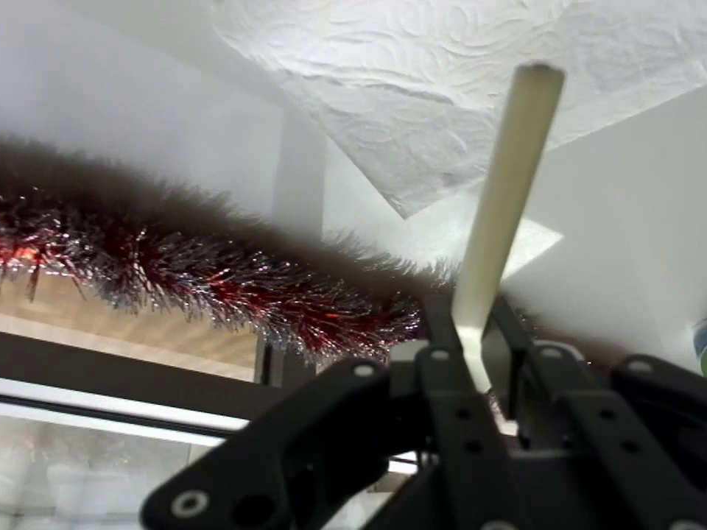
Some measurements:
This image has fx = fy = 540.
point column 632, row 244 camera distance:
419 millimeters
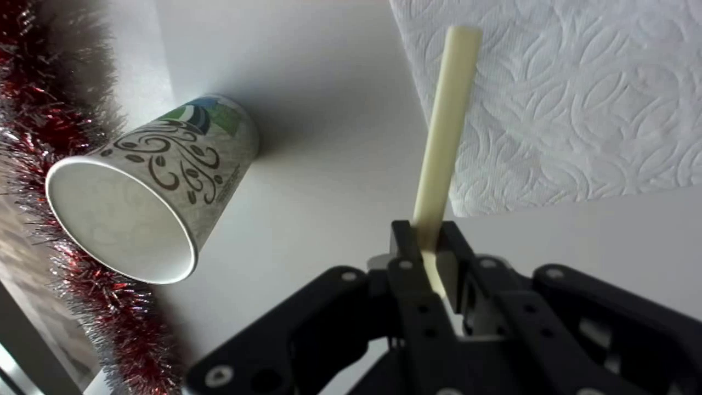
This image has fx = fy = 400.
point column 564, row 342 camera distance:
85 millimeters
